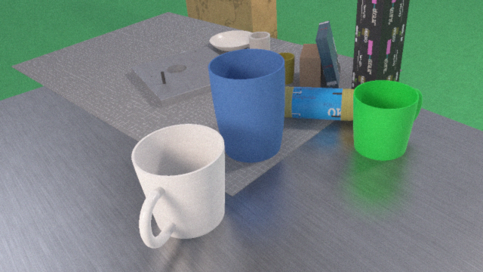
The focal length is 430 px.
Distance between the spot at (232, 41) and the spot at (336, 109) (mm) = 375
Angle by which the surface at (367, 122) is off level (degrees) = 86
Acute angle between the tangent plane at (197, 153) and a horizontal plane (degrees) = 85
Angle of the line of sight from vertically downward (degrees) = 57
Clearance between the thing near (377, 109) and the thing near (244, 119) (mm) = 81
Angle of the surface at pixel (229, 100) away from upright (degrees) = 1
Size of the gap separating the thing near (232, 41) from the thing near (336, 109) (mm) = 227
